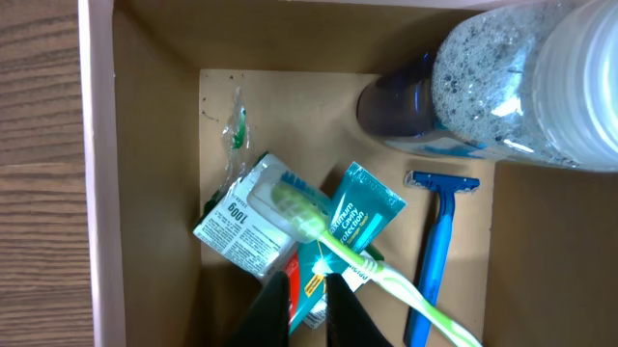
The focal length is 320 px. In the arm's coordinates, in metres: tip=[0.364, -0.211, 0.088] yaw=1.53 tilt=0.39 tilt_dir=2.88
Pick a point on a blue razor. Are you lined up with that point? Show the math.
Blue razor: at (445, 184)
Spot straight below the gripper: (298, 241)
Gap right in the picture ≈ 0.087 m
Gap up in the picture ≈ 0.023 m
Picture right, in the arm's axes = (cos(yaw), sin(yaw)) = (cos(1.53), sin(1.53)) = (0.041, 0.999)
Picture up, in the arm's axes = (-sin(yaw), cos(yaw)) = (-0.999, 0.041)
Move = gap right × picture right + gap up × picture up = 0.087 × (0.041, 0.999) + 0.023 × (-0.999, 0.041) = (-0.019, 0.088) m
Goal = tip + move = (0.364, -0.211) + (-0.019, 0.088) = (0.345, -0.123) m
Distance to move = √((-0.019)² + 0.088²) = 0.090 m
Lined up (within 0.02 m)? 0.090 ≥ 0.02, so no
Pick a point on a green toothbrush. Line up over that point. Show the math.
Green toothbrush: at (303, 220)
Spot straight below the gripper: (298, 241)
Gap right in the picture ≈ 0.003 m
Gap up in the picture ≈ 0.010 m
Picture right, in the arm's axes = (cos(yaw), sin(yaw)) = (cos(1.53), sin(1.53)) = (0.041, 0.999)
Picture up, in the arm's axes = (-sin(yaw), cos(yaw)) = (-0.999, 0.041)
Move = gap right × picture right + gap up × picture up = 0.003 × (0.041, 0.999) + 0.010 × (-0.999, 0.041) = (-0.010, 0.003) m
Goal = tip + move = (0.364, -0.211) + (-0.010, 0.003) = (0.354, -0.208) m
Distance to move = √((-0.010)² + 0.003²) = 0.010 m
Lined up before the move (within 0.02 m)? 0.010 < 0.02, so yes
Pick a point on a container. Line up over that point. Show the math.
Container: at (172, 52)
Spot straight below the gripper: (298, 241)
Gap right in the picture ≈ -0.054 m
Gap up in the picture ≈ 0.083 m
Picture right, in the arm's axes = (cos(yaw), sin(yaw)) = (cos(1.53), sin(1.53)) = (0.041, 0.999)
Picture up, in the arm's axes = (-sin(yaw), cos(yaw)) = (-0.999, 0.041)
Move = gap right × picture right + gap up × picture up = -0.054 × (0.041, 0.999) + 0.083 × (-0.999, 0.041) = (-0.085, -0.051) m
Goal = tip + move = (0.364, -0.211) + (-0.085, -0.051) = (0.279, -0.262) m
Distance to move = √((-0.085)² + (-0.051)²) = 0.099 m
Lined up before the move (within 0.02 m)? 0.099 ≥ 0.02, so no
